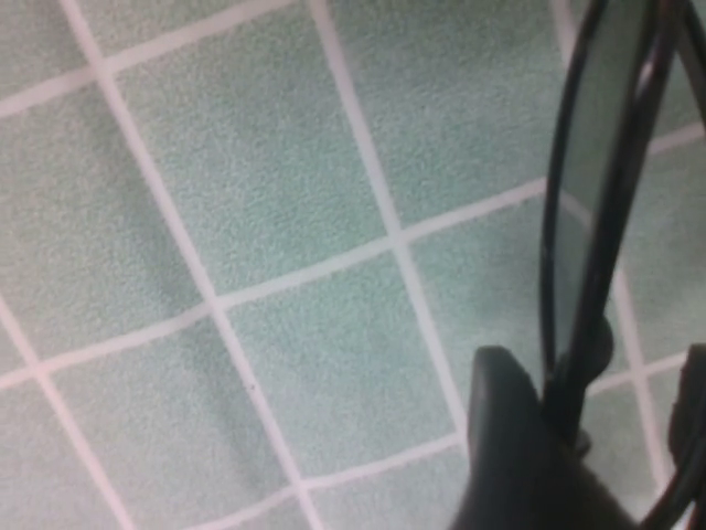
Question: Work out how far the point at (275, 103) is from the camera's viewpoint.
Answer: That's 12.4 centimeters.

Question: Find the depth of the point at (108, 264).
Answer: 13.2 centimeters, roughly.

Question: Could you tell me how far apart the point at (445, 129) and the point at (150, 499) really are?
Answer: I get 10.3 centimeters.

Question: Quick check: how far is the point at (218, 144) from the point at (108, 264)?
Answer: It comes to 3.3 centimeters.

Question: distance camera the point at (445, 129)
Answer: Roughly 12.8 centimeters.

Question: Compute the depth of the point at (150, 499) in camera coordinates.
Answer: Somewhere near 15.2 centimeters.

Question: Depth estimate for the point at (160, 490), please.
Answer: The depth is 15.1 centimeters.

